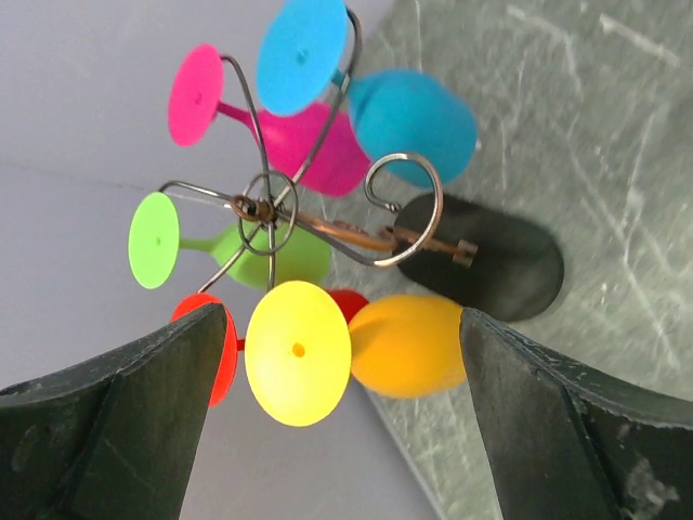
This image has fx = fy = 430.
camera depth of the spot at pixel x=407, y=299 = 0.31m
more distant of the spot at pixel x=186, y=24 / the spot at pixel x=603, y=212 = the spot at pixel x=186, y=24
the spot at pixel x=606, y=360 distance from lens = 0.42m
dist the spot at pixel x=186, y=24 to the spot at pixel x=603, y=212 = 0.52m
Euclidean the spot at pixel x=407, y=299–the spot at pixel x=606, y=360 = 0.26m
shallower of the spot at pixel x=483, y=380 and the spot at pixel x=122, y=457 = the spot at pixel x=122, y=457
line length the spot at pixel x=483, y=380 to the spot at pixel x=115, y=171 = 0.63m
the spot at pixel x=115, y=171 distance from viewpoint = 0.60m
